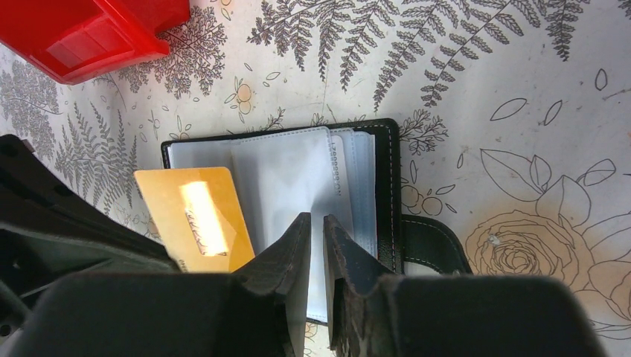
Input: What's the distance to the surface at (303, 94) from the camera position?
Output: about 6.3 in
Input: For my depth test, please say which of the surface at (137, 57) and the surface at (338, 212) is the farther object.
Output: the surface at (137, 57)
Input: Let me know whether the surface at (229, 68) is farther from the camera than 20 in.
Output: no
Input: Tell me how far into the scene the surface at (154, 341) sits, measured from the camera.
Output: about 1.2 in
